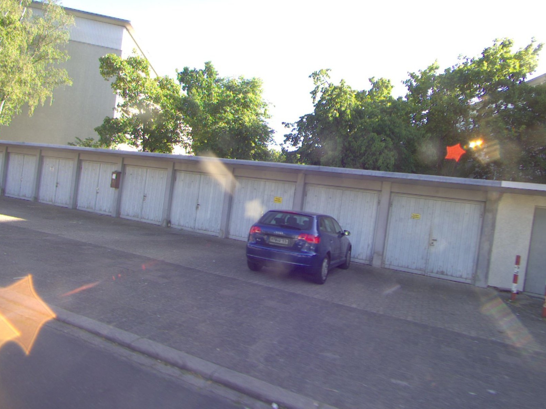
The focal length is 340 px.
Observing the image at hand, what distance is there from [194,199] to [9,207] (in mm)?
8057

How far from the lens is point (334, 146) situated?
22.6 m

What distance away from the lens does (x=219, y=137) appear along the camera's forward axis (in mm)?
25033

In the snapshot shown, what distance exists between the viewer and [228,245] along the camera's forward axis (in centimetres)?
1120

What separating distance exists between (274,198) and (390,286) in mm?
5322

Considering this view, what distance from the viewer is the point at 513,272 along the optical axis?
28.0ft

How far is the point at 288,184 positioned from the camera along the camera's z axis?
11703 mm

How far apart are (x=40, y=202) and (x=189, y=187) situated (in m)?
9.17

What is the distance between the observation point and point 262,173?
39.5ft

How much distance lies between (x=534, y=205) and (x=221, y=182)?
9.91 m

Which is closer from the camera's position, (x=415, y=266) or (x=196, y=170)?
(x=415, y=266)

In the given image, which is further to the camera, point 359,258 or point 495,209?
point 359,258

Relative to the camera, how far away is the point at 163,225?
1379 centimetres

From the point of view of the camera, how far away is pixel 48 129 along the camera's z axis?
109 ft

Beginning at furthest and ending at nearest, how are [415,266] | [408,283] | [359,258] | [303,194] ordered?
[303,194] → [359,258] → [415,266] → [408,283]

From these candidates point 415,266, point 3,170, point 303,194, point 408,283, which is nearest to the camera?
point 408,283

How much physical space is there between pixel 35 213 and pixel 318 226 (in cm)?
1272

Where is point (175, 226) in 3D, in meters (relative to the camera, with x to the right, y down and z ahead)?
(-3.88, 0.84, 13.72)

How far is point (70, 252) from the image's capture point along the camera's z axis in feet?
23.7

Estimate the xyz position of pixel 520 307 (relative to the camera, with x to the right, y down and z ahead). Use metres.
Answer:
(5.44, 2.17, 7.02)

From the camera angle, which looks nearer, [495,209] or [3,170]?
[495,209]

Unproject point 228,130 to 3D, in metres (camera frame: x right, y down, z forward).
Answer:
(-2.95, -4.79, 23.08)

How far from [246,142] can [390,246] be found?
1822cm
